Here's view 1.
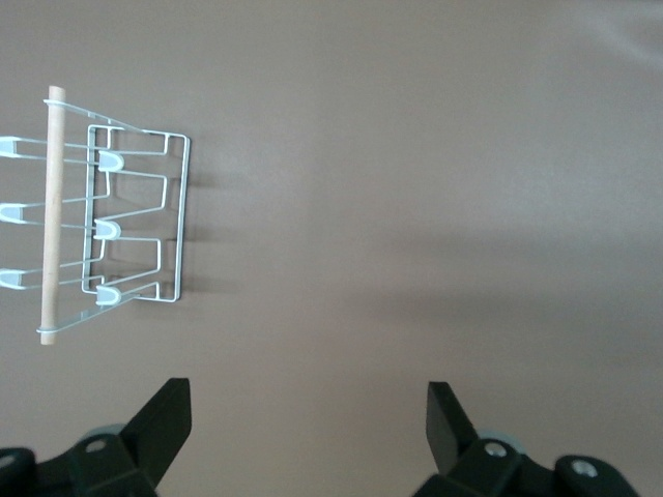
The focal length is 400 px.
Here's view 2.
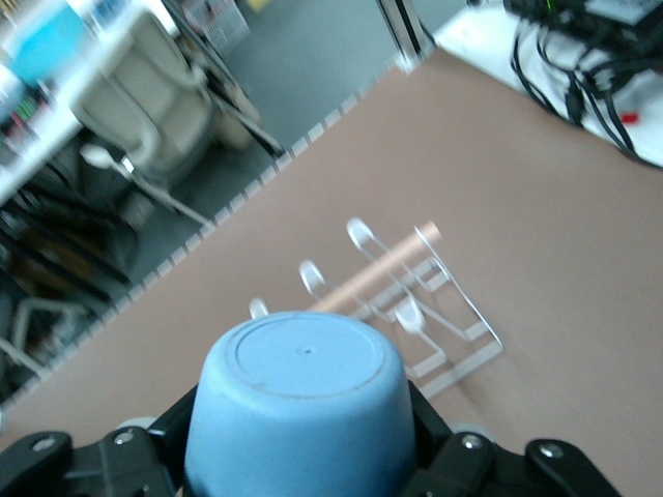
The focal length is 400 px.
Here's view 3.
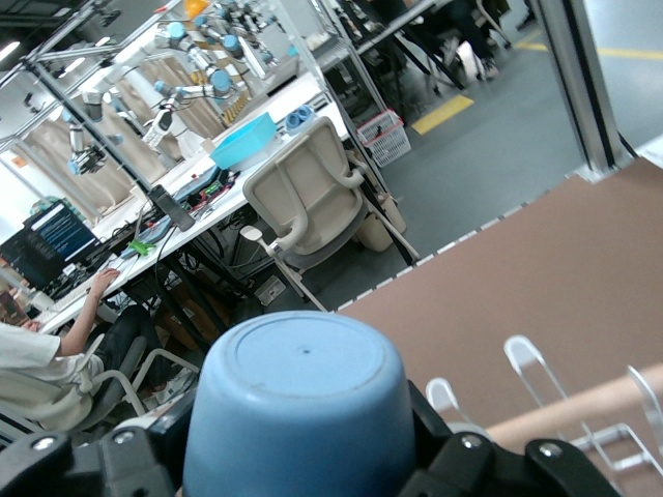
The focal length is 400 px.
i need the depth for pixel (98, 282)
Roughly 186.1 centimeters
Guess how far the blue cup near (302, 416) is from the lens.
Roughly 9.3 centimeters
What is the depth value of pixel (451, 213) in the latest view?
Roughly 211.3 centimeters
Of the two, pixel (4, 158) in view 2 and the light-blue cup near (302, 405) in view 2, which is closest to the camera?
The light-blue cup near (302, 405) in view 2
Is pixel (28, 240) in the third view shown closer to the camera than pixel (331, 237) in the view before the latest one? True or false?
False
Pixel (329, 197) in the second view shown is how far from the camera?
Roughly 65.2 centimeters
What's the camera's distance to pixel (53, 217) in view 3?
Roughly 218.7 centimeters
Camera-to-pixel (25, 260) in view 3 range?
Roughly 222.5 centimeters
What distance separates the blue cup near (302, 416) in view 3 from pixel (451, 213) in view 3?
Roughly 212.7 centimeters
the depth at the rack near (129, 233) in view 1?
Roughly 55.1 centimeters
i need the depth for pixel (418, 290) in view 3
Roughly 62.0 centimeters
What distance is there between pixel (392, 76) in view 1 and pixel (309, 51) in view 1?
Roughly 11.3 centimeters
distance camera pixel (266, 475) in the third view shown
Roughly 9.2 centimeters
